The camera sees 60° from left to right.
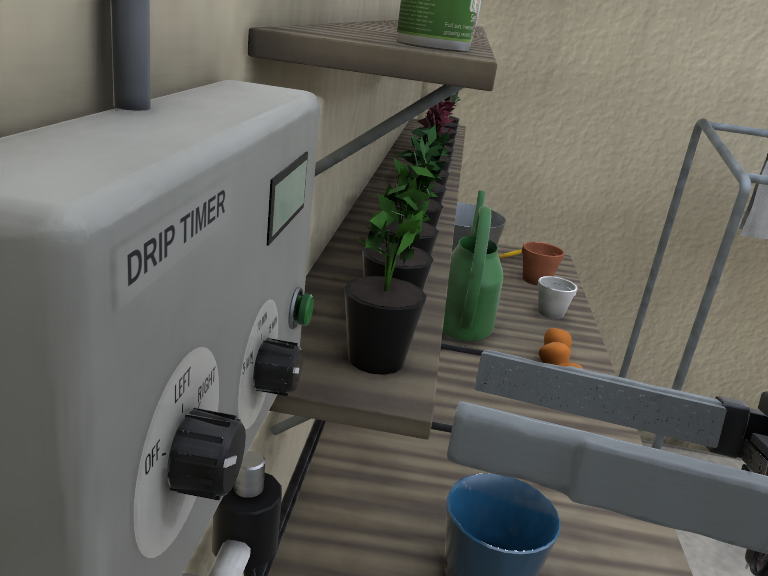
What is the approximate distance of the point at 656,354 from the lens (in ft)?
8.949

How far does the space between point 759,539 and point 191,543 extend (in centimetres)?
23.8

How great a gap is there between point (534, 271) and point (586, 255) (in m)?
0.766

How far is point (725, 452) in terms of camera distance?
27.3 centimetres

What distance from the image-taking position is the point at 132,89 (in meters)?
0.297

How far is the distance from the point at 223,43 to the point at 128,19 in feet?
0.524

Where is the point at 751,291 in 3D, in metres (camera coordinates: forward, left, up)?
(2.580, -1.414, -0.013)

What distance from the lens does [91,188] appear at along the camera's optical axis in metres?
0.190

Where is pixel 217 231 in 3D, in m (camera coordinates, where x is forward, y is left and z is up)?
(0.276, 0.069, 0.023)

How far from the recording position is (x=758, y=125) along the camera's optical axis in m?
2.356

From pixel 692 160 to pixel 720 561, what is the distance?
135.0 centimetres

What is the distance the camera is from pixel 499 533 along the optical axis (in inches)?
37.90

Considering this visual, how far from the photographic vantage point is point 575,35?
232.4cm

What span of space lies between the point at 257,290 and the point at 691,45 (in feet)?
7.816

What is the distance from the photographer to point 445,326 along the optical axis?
1576 mm

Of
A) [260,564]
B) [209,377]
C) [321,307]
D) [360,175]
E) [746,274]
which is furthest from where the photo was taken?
[746,274]

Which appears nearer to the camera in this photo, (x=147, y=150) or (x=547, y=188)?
(x=147, y=150)

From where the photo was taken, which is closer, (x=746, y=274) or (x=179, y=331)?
(x=179, y=331)

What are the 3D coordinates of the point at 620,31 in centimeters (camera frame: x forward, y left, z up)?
(230.1, -81.2, 88.1)

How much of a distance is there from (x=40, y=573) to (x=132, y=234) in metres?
0.113

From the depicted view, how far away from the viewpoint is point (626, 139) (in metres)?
2.431

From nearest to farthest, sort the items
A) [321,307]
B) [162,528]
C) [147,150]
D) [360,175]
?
[147,150] → [162,528] → [321,307] → [360,175]
